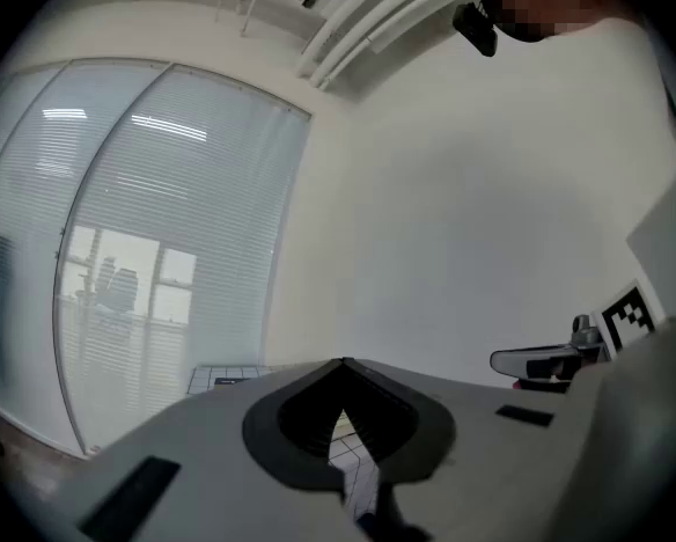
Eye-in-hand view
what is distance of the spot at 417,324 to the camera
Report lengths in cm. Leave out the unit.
48.9
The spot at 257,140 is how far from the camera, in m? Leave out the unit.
0.784
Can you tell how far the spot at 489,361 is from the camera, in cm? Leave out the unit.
30.7
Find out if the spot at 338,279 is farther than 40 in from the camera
No
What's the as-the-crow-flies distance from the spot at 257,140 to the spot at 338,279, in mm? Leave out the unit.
882
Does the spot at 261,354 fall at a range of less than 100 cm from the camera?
Yes
